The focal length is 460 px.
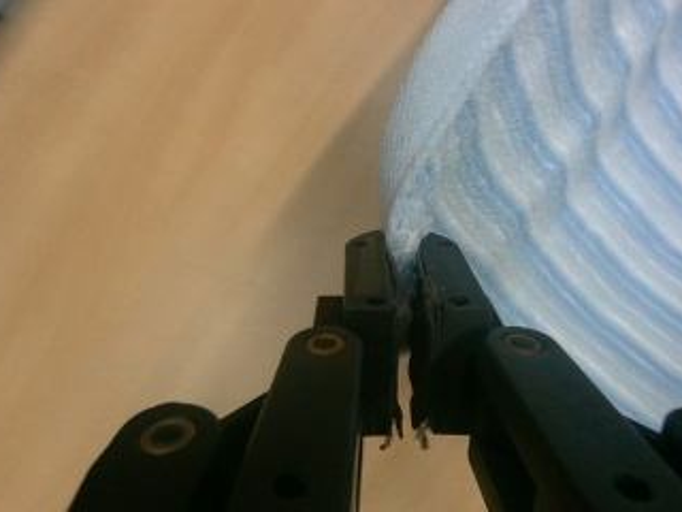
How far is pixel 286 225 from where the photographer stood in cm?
22.5

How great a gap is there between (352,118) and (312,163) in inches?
1.14

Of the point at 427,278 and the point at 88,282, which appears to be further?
the point at 88,282

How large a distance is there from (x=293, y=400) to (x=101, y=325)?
0.219 m

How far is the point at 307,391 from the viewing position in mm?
63

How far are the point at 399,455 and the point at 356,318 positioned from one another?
0.142 m

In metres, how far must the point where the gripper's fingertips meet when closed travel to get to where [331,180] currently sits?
0.118

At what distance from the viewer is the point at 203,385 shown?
0.226 m

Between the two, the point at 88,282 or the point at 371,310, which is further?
the point at 88,282

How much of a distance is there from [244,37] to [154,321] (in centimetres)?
15.4

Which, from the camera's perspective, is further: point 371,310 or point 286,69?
point 286,69

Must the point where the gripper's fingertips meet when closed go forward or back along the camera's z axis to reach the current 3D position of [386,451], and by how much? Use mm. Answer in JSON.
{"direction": "forward", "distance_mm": 87}

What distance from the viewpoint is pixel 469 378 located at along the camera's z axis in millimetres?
79

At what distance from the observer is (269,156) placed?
0.760 feet

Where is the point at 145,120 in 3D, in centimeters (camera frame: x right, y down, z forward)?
(-10.5, -7.3, 25.2)

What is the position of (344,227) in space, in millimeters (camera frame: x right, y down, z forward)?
(2, -13, 217)

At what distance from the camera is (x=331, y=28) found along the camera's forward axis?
9.10 inches

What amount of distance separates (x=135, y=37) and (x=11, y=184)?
0.366ft

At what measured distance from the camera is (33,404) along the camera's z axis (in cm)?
24.9

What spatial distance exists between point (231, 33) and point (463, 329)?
227mm

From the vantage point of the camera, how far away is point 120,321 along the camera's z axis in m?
0.242

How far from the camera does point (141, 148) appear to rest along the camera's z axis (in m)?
0.251

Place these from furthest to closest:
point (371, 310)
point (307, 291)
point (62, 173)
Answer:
point (62, 173)
point (307, 291)
point (371, 310)

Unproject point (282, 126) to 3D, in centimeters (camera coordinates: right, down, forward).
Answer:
(-2.9, -6.4, 23.2)

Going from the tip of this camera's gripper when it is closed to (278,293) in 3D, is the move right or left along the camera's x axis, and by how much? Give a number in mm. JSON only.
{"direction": "left", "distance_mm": 43}

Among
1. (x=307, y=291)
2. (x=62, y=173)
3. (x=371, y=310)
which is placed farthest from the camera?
(x=62, y=173)

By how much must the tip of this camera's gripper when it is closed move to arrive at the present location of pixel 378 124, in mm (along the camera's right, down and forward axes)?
(5, -70, 106)
